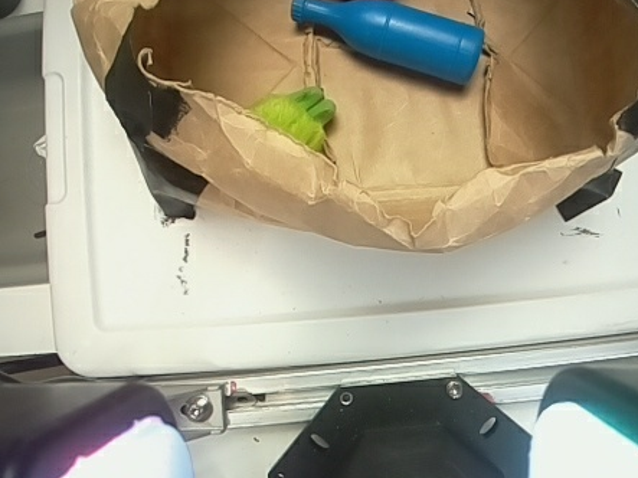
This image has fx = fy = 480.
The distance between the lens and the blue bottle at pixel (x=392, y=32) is 26 centimeters.
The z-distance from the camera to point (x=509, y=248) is 27 centimeters.
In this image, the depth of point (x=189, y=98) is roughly 16 centimeters.
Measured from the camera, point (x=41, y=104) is 33 centimeters away.
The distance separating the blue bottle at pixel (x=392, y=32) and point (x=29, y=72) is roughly 25 centimeters.
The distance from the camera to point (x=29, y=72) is 33 centimeters.
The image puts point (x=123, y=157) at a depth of 30 centimeters.
